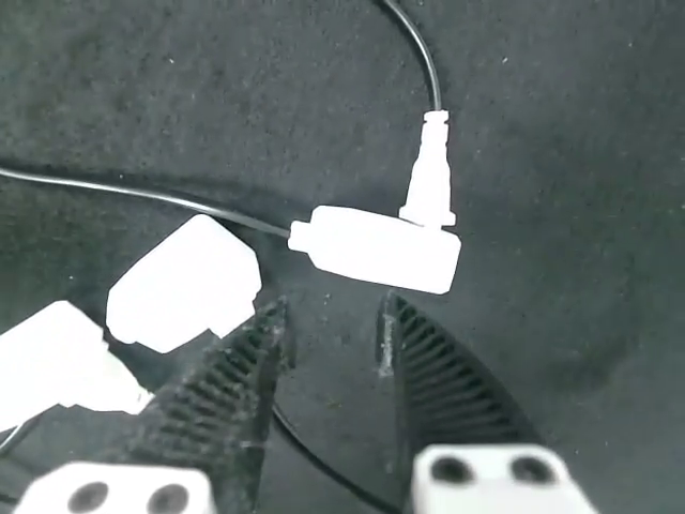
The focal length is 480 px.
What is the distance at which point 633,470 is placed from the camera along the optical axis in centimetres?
23.3

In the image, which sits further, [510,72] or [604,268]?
[604,268]

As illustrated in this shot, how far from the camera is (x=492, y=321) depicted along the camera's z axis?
0.663ft

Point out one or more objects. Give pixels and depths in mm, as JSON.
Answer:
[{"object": "socket", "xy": [375, 248], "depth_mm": 164}, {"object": "plug", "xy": [432, 183], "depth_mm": 168}]

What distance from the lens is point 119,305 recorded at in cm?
17.1

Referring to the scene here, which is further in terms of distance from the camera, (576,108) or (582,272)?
(582,272)

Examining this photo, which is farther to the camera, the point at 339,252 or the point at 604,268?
the point at 604,268

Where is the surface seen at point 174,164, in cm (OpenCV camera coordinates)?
(-5.7, -3.0, 17.1)

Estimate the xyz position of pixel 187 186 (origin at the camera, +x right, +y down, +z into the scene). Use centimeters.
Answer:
(-5.3, -2.3, 17.4)

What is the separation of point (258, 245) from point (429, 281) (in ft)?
0.21

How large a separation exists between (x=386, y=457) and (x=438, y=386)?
0.454 feet

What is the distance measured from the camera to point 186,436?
0.09 m

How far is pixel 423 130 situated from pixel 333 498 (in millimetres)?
168

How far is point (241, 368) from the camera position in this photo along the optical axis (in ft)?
0.34

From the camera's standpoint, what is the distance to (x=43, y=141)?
0.543 ft

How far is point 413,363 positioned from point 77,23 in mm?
148

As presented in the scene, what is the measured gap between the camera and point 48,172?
6.65 inches

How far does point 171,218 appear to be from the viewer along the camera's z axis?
0.581 feet
